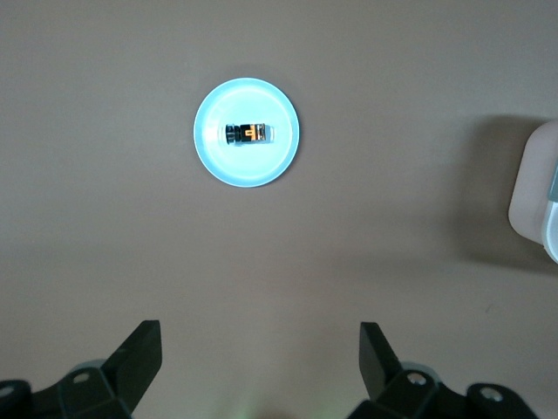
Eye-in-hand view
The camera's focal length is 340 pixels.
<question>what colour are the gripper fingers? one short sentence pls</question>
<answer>The gripper fingers are black.</answer>
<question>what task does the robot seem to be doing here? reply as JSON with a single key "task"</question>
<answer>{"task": "possibly picking up or placing a small part on a round dish"}</answer>
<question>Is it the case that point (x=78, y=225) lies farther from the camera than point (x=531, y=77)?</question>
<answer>Yep.</answer>
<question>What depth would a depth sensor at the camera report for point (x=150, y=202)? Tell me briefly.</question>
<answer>Depth: 62.9 centimeters.</answer>
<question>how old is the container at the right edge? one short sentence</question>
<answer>I can't tell its age from the photo.</answer>
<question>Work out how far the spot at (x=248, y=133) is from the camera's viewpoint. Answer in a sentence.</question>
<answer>The camera is 55.9 centimeters from the spot at (x=248, y=133).</answer>
